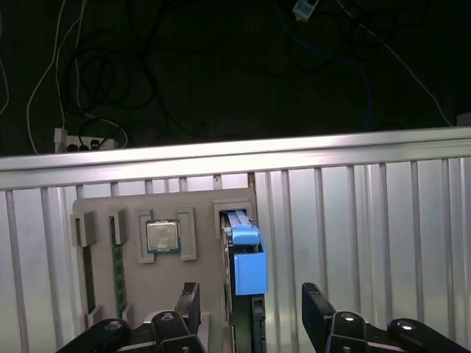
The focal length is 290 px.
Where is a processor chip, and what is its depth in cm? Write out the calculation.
Location: (163, 236)
Edge pixels: (147, 236), (179, 235)
Apparent span = √((179 − 147)² + (236 − 235)²) = 32 px
Physical span ≈ 3.5 cm
Distance = focal length × physical span / apparent span = 290 × 3.5 / 32 = 31.7 cm
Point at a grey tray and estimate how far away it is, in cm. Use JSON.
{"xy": [110, 201], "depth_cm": 32.8}
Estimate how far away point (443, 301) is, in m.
0.36
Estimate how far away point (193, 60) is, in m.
1.16
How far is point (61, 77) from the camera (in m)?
1.15
